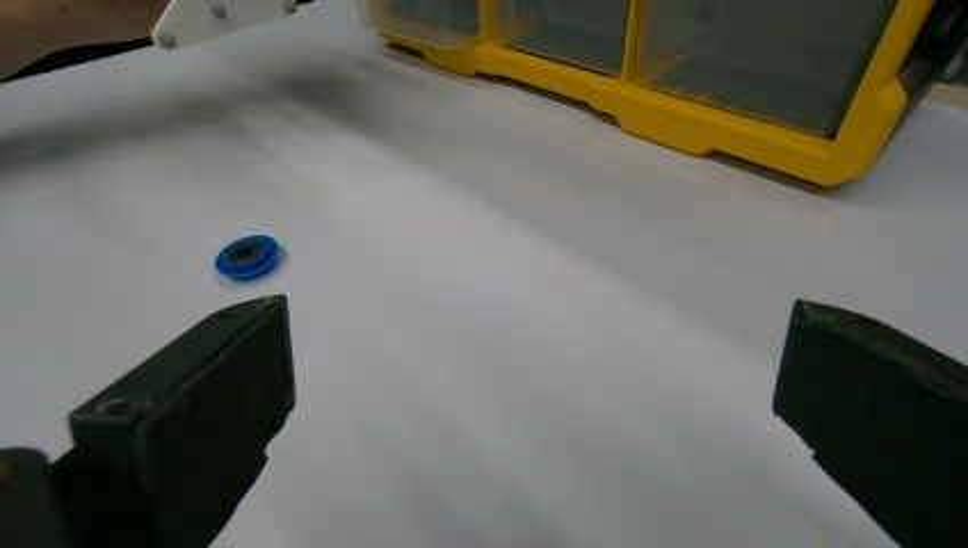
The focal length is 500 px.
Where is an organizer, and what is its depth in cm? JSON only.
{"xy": [777, 83], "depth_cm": 24.6}
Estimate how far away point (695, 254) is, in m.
0.225
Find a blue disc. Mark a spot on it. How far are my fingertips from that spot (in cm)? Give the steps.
Where the fingertips would meet: pixel (522, 302), depth ≈ 11.2 cm
Blue disc: pixel (247, 259), depth ≈ 23.4 cm
Forward = object depth − fingertip depth = 23.4 − 11.2 = 12.2 cm
Right of the fingertips ≈ -12.0 cm
Down from the fingertips ≈ -1.3 cm
Straight-line distance = √(forward² + right² + down²) = √(12.2² + (-12.0)² + (-1.3)²) = 17.2 cm
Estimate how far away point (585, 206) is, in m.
0.256
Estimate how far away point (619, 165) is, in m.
0.282
